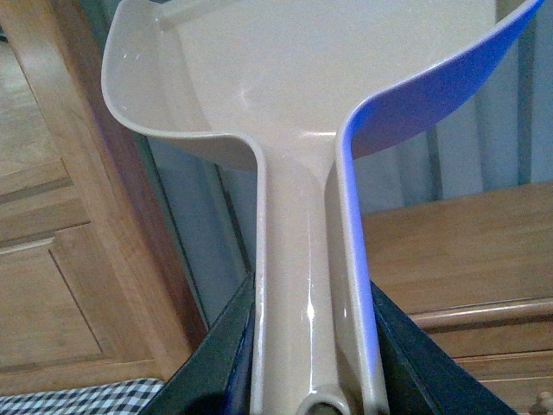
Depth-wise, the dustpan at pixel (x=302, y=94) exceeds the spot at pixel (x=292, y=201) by 3.4 inches.
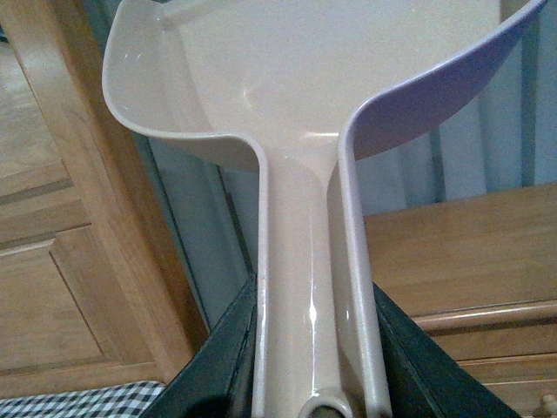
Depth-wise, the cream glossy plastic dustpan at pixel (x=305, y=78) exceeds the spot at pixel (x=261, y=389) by 4.9 inches.
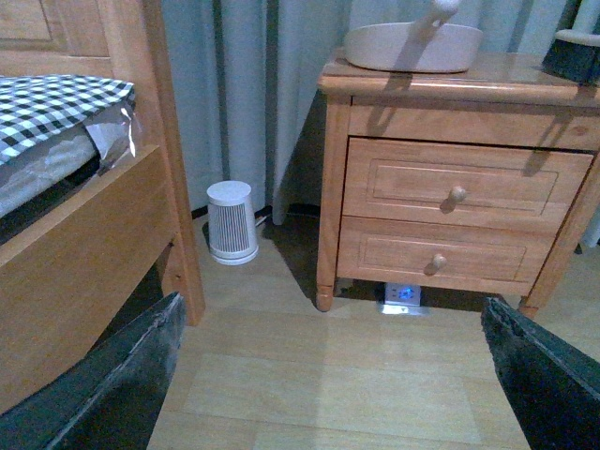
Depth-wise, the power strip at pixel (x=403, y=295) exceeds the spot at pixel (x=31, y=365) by 20.5 inches.
